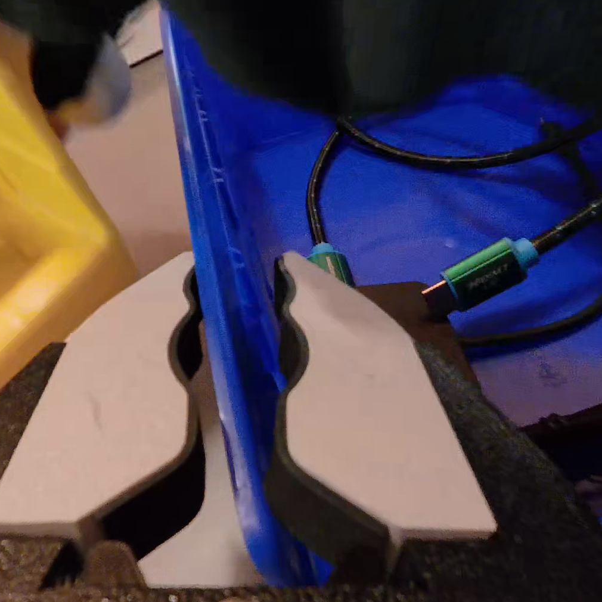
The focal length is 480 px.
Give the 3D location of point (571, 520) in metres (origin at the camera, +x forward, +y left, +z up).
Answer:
(0.069, -0.034, -0.029)

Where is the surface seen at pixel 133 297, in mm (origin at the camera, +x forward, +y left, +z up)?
(102, 38, 1)

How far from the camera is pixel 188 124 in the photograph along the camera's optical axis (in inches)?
6.35

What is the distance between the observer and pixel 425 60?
74mm

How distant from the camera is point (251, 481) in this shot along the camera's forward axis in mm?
90

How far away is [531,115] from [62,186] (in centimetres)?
24.9

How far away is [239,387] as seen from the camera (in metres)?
0.101

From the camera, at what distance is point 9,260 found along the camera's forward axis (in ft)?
0.744

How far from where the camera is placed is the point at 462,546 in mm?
64

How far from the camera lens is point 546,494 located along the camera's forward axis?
0.072m

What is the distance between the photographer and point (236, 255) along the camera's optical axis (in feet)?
0.471

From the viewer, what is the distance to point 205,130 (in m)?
0.187

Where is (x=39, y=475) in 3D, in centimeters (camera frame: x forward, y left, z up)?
(6.4, 3.8, -2.5)
